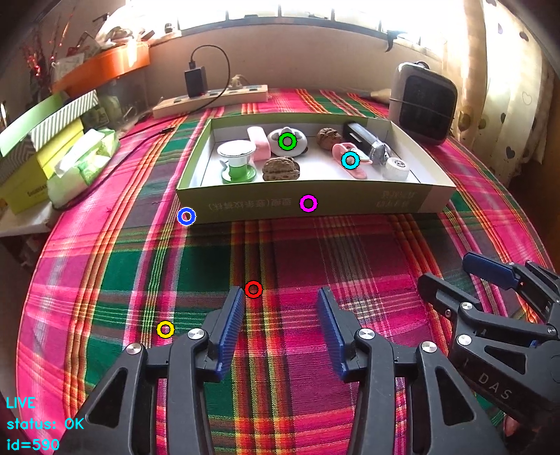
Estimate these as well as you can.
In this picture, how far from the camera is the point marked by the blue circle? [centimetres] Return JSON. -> {"result_cm": 17.0}
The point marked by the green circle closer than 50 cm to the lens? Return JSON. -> {"result": true}
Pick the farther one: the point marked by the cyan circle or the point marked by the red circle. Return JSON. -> {"result": "point marked by the cyan circle"}
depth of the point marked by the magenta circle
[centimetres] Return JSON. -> {"result_cm": 15.8}
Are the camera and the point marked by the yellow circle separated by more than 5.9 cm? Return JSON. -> {"result": true}
